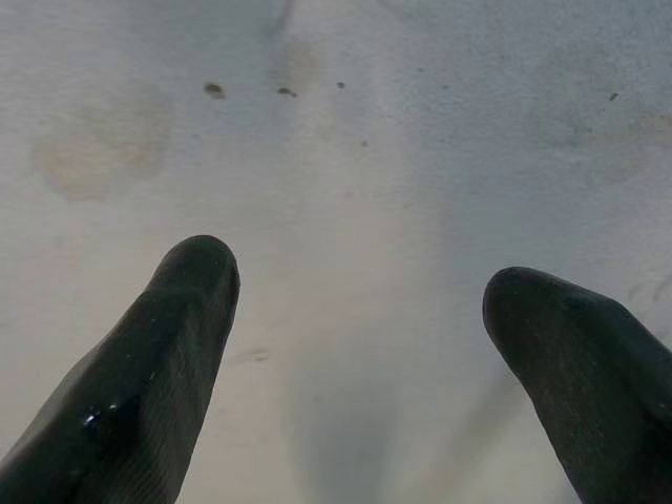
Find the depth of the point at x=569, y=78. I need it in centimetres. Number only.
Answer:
25.4
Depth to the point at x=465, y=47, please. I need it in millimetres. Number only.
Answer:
237
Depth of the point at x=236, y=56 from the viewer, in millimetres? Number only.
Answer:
224
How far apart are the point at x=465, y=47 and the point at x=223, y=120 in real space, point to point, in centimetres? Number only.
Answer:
14.1
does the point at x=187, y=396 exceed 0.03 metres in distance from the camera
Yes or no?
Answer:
yes
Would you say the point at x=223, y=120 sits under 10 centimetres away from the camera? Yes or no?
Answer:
no
